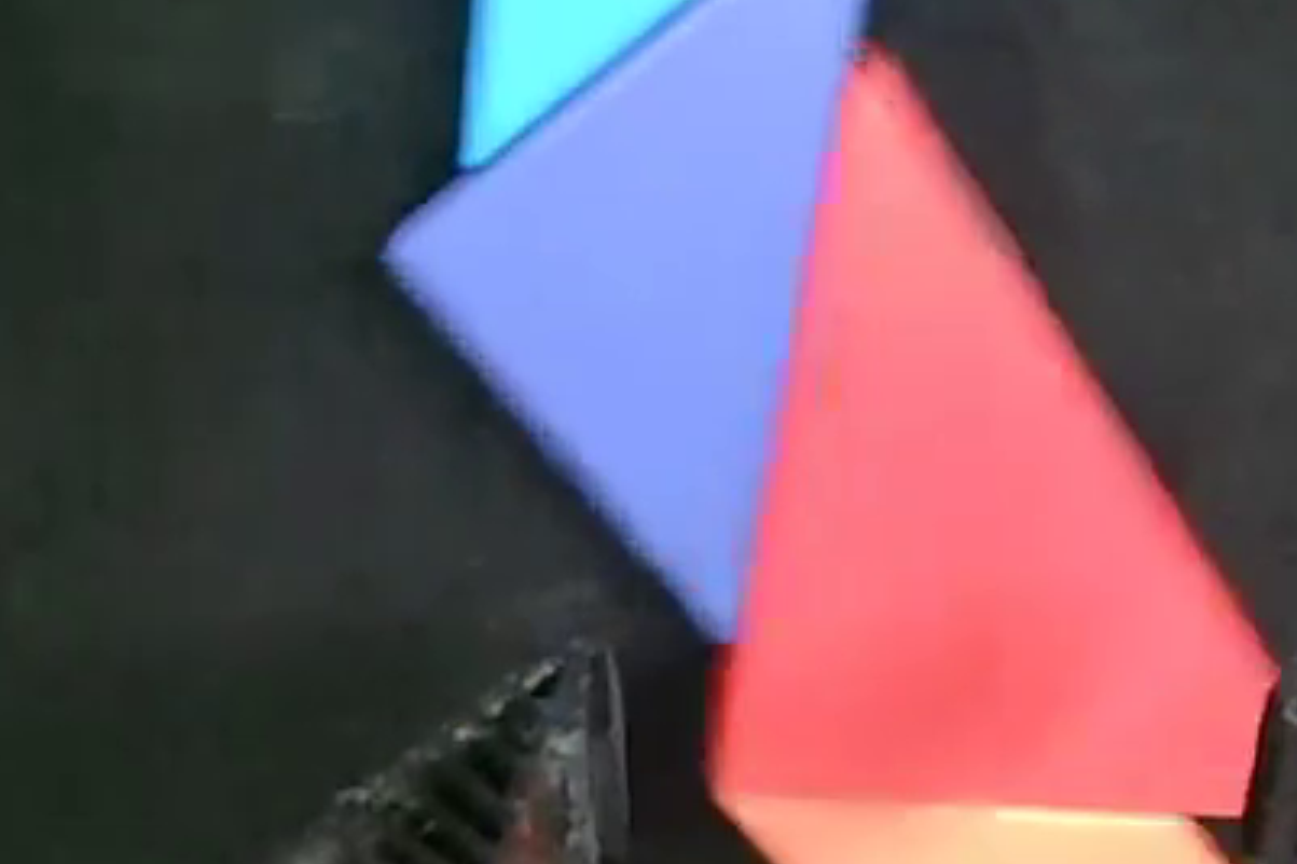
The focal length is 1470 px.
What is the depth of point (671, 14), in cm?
12.3
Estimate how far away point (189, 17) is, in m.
0.12
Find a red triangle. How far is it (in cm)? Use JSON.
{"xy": [991, 619], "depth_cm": 15.1}
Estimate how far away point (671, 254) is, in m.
0.13
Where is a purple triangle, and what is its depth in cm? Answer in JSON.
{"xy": [612, 270], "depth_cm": 13.1}
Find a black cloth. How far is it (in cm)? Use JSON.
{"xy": [114, 529], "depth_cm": 13.7}
